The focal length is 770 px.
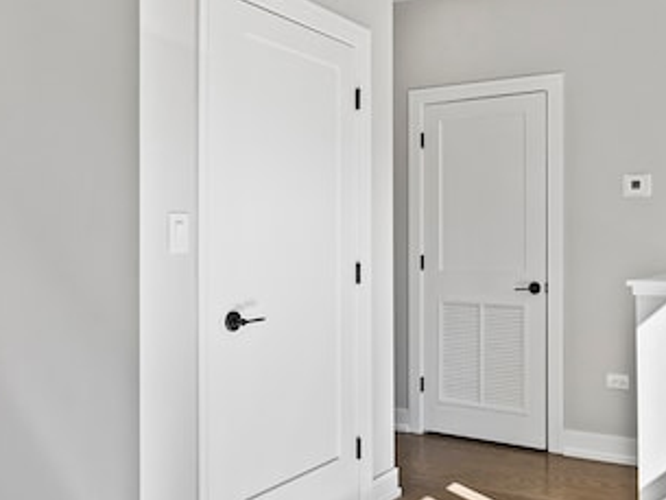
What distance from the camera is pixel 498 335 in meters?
4.29

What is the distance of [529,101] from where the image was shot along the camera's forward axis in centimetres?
416

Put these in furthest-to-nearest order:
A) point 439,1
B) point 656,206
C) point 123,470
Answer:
point 439,1 → point 656,206 → point 123,470

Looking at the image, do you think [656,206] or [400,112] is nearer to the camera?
[656,206]

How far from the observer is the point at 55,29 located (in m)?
2.51

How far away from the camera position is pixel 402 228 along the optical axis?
15.2 feet

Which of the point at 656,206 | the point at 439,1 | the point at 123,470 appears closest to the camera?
the point at 123,470

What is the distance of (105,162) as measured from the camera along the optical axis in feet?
7.79

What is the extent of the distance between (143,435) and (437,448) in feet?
7.57

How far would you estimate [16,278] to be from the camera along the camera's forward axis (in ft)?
8.69

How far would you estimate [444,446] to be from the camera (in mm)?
4299

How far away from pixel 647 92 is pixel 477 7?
1.14m

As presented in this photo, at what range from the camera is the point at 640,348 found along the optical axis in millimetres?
2555

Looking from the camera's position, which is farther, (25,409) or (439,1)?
(439,1)

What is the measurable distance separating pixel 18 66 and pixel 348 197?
50.1 inches

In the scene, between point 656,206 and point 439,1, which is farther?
point 439,1

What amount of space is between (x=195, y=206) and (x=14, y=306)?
2.32ft

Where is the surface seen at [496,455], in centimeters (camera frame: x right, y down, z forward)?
(89, 110, 410)

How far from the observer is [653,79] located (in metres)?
3.77

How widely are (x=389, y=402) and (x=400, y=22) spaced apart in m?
2.41

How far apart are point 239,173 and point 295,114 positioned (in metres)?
0.40

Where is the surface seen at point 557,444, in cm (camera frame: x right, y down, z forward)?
(122, 105, 410)

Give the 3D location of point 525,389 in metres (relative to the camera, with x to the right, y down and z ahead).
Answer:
(1.07, 0.78, 4.21)
